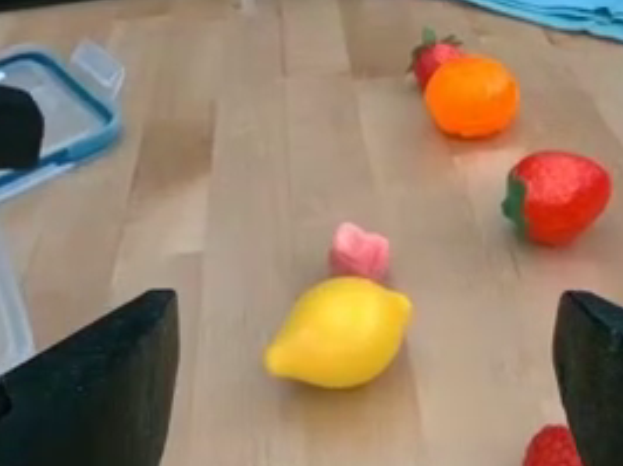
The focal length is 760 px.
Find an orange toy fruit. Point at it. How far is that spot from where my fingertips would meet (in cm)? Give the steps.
Where the fingertips would meet: at (372, 325), depth ≈ 11.0 cm
Orange toy fruit: at (469, 90), depth ≈ 43.1 cm
Forward = object depth - fingertip depth = 43.1 - 11.0 = 32.1 cm
Right of the fingertips ≈ 8.5 cm
Down from the fingertips ≈ -7.8 cm
Straight-line distance = √(forward² + right² + down²) = √(32.1² + 8.5² + (-7.8)²) = 34.1 cm
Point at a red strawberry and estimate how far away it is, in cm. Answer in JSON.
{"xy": [553, 464], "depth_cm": 26.1}
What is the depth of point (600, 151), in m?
0.425
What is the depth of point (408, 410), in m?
0.303
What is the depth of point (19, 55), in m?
0.581
